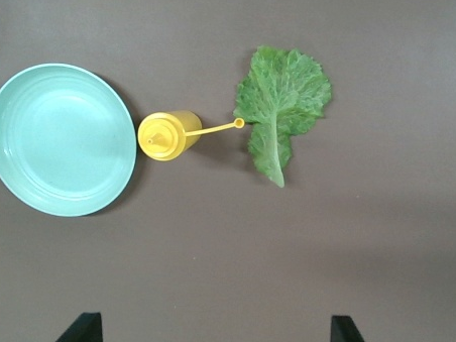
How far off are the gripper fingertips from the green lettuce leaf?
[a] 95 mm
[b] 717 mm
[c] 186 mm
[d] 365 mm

d

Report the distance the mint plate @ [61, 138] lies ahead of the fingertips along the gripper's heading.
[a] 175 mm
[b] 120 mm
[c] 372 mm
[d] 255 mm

c

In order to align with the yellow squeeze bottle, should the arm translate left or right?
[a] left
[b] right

a

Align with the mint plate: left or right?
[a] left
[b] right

a

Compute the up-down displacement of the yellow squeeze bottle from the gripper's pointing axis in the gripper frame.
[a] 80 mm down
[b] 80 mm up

b

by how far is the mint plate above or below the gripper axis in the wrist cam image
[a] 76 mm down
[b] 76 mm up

b

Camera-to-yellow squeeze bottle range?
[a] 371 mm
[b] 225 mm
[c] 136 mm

a

